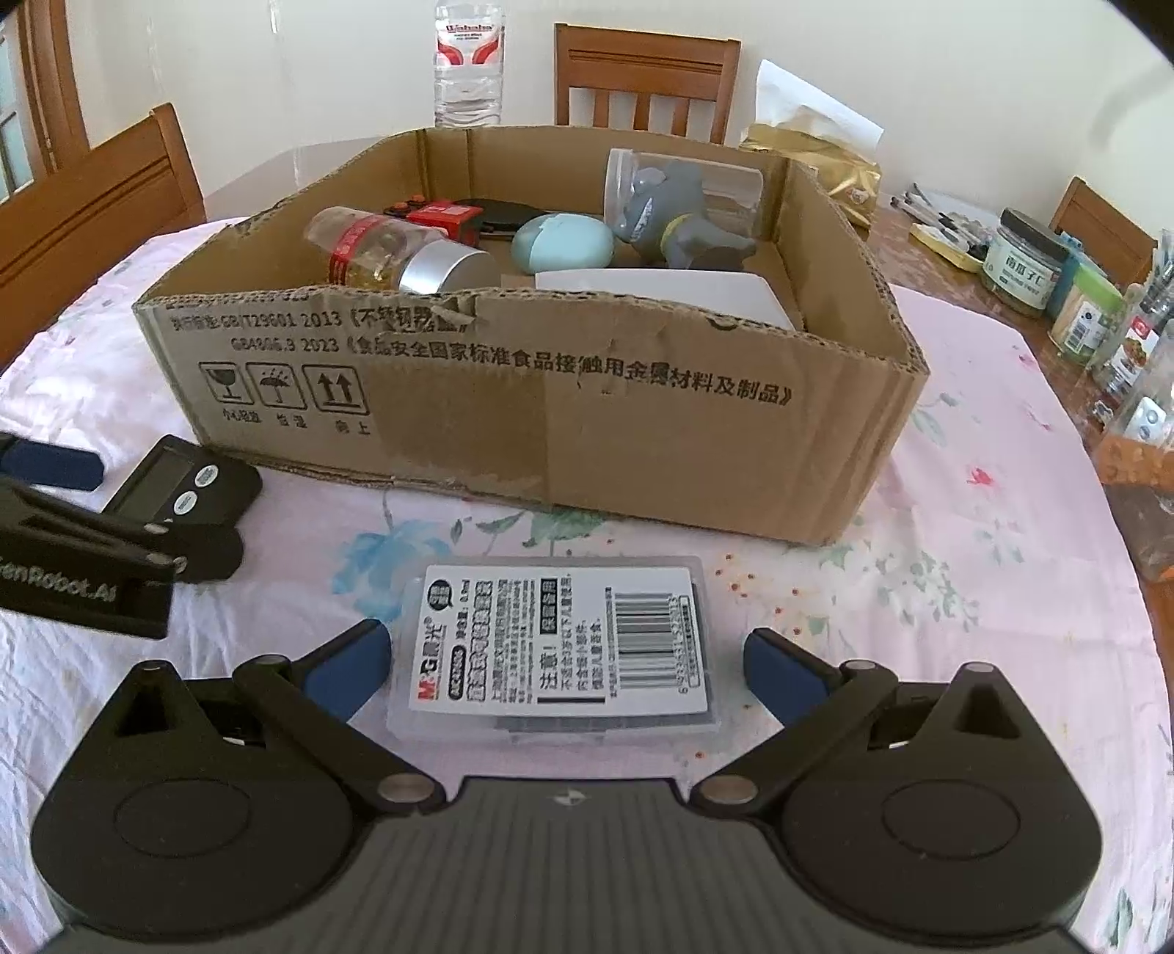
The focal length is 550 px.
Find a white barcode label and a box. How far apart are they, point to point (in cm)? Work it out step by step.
White barcode label: pixel (507, 641), depth ≈ 14.1 cm
Box: pixel (572, 398), depth ≈ 13.8 cm
Gap in the image plane ≈ 6.5 cm
Depth gap = 14.1 − 13.8 = 0.3 cm
Straight-line distance = √(gap in the image plane² + depth gap²) = √(6.5² + 0.3²) = 6.5 cm
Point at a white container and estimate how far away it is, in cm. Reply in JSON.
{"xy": [731, 190], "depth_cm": 26.2}
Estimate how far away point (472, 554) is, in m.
0.17
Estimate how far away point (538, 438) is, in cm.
15.1
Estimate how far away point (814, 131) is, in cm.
35.6
